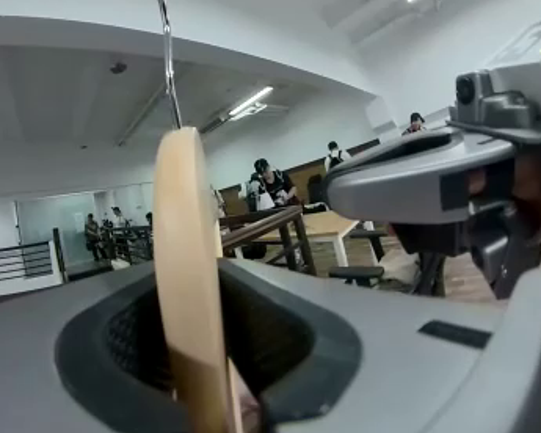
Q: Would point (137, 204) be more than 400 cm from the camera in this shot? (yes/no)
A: yes
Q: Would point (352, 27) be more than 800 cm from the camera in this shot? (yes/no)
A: no
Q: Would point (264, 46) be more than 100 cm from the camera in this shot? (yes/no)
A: yes
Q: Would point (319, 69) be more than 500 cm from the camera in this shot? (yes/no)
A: no
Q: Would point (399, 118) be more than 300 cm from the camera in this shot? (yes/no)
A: yes
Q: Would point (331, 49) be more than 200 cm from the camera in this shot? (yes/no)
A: yes
